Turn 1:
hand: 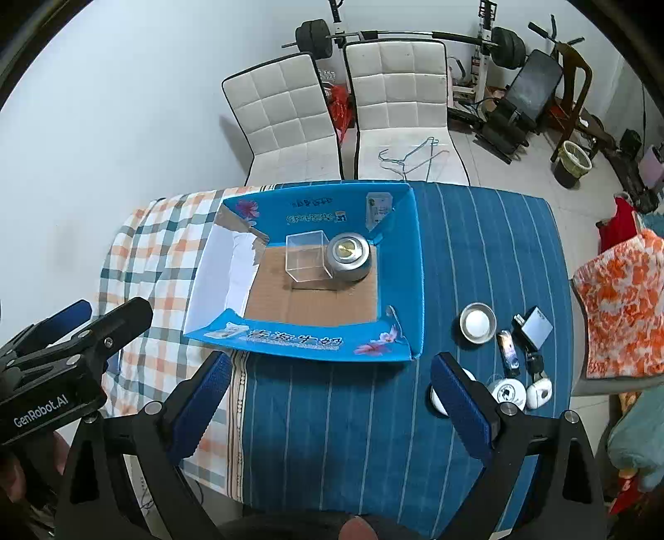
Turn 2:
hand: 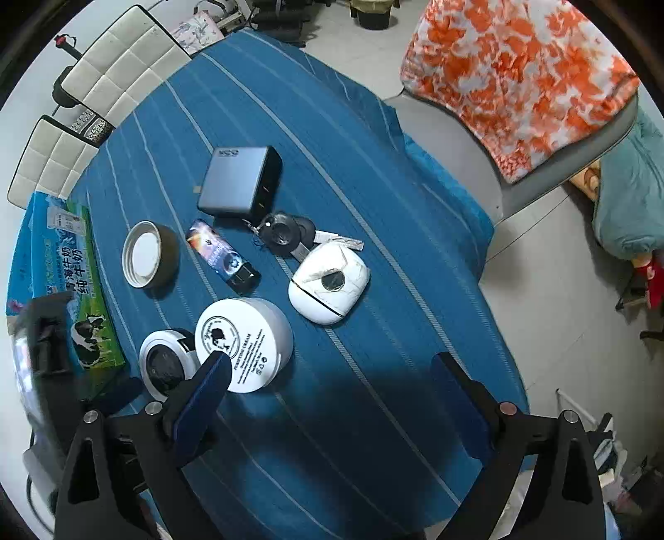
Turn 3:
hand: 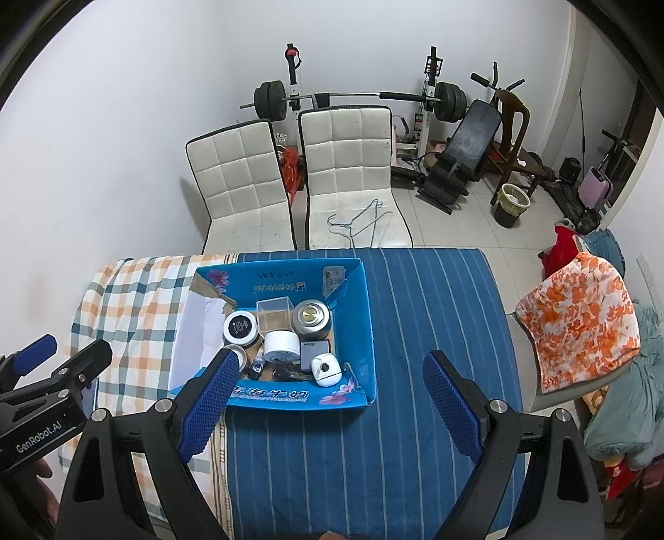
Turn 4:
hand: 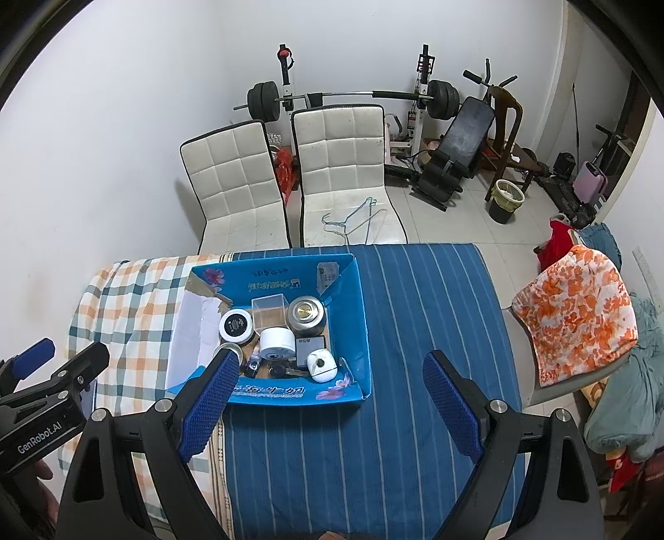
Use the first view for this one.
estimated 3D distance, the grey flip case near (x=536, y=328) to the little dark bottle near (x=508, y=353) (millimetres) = 64
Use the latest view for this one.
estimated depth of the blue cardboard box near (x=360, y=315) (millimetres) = 404
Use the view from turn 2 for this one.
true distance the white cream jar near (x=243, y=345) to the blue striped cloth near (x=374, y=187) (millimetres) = 149
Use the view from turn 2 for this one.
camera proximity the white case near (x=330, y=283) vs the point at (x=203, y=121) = white case near (x=330, y=283)
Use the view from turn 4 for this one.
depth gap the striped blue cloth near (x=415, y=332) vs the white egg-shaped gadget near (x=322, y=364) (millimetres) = 74
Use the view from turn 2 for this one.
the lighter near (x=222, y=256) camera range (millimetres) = 192
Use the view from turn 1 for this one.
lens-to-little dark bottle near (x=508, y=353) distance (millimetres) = 326
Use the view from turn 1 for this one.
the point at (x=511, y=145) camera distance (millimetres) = 1138
